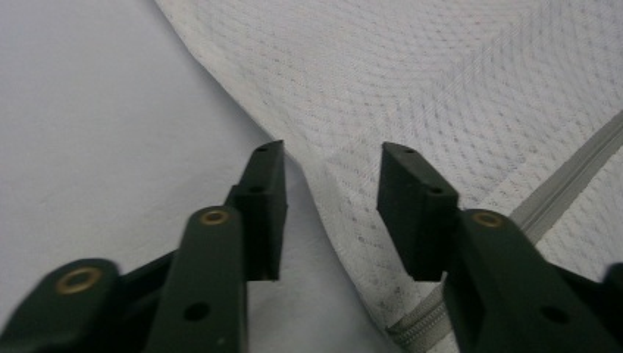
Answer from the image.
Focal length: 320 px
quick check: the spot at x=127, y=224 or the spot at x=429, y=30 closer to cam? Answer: The spot at x=127, y=224.
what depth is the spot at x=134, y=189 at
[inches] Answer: 4.9 in.
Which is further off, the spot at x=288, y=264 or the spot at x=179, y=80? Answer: The spot at x=179, y=80.
